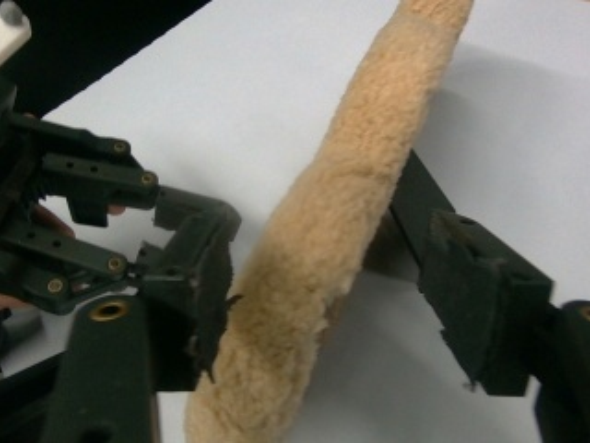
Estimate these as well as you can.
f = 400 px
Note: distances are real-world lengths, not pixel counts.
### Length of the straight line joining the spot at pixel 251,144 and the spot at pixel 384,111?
approx. 19 cm

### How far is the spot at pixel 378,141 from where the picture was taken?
approx. 14 cm

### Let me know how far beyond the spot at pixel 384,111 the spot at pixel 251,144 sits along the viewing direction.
approx. 18 cm

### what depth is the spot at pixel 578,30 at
approx. 31 cm

